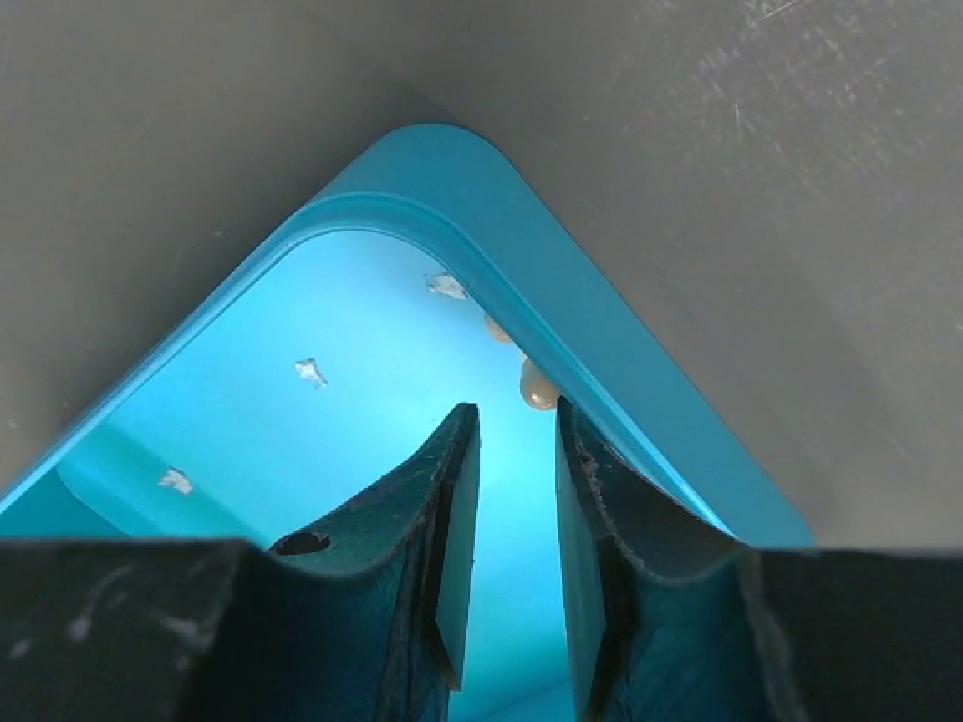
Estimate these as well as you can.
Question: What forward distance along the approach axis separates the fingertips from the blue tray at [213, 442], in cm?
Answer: ~2.1 cm

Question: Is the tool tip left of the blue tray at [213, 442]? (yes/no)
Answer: No

